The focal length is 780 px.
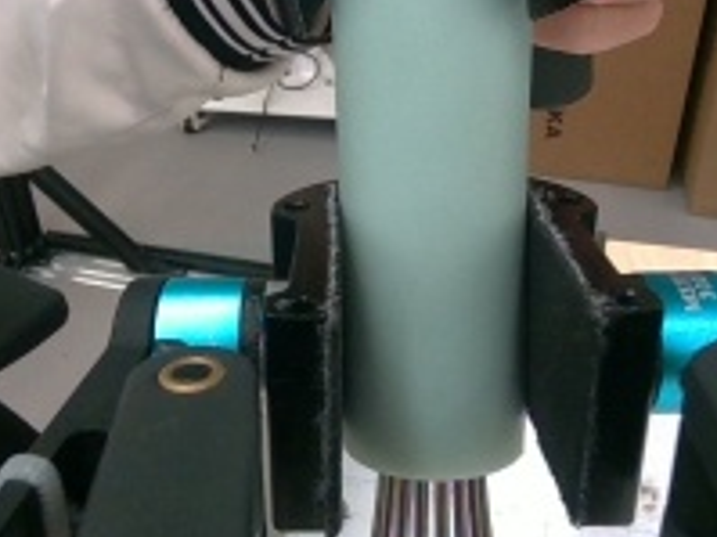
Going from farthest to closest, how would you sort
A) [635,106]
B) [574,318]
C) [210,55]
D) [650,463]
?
[635,106]
[650,463]
[210,55]
[574,318]

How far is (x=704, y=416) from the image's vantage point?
6.9 cm

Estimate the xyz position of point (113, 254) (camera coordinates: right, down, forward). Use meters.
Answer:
(-0.566, -0.035, 1.796)

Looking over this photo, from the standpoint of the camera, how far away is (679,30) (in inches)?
72.48

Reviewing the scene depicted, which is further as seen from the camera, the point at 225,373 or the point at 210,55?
the point at 210,55

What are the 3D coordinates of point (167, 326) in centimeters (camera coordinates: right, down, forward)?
(-2.0, 0.6, 8.3)

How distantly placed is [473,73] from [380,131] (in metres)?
0.013

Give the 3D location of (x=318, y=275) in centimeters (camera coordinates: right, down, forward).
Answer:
(-0.4, 0.1, 8.6)

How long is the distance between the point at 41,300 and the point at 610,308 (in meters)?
0.525

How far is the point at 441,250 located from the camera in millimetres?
94

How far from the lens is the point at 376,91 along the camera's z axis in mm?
91

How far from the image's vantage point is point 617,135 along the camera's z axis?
2.014m

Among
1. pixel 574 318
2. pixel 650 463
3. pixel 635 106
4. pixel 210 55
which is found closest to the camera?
pixel 574 318

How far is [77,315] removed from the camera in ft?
5.406

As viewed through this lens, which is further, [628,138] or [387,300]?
[628,138]

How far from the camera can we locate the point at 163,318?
0.084m

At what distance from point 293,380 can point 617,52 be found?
2.000m

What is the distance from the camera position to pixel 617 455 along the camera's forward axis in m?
0.083

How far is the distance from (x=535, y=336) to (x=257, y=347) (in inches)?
1.44

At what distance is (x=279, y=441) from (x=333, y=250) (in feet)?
0.077

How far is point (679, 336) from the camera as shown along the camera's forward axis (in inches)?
3.23

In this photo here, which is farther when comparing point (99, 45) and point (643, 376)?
point (99, 45)
